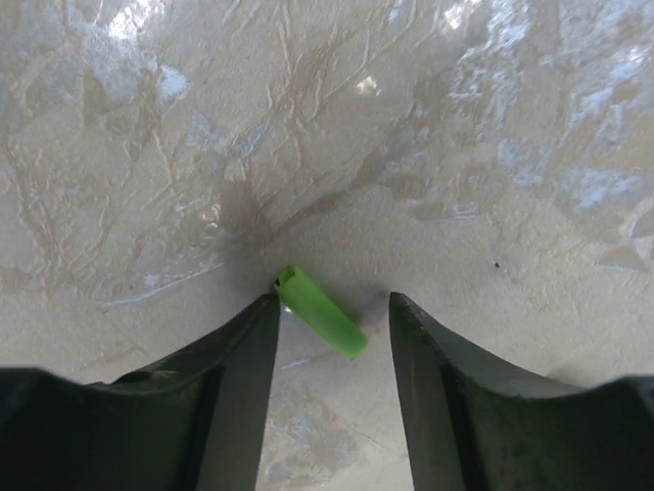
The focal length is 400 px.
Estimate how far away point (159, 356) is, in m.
0.159
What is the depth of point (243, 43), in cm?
11.1
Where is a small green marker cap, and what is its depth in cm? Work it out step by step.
Pixel: (300, 294)
Opposite edges: (308, 324), (331, 301)
Size in the image = sqrt((331 - 308)**2 + (324 - 301)**2) = 33 px
Actual size ~ 1.2 cm
Distance from the camera = focal length * actual size / size in the image = 400 * 1.2 / 33 = 14.5 cm
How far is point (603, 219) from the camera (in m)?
0.146
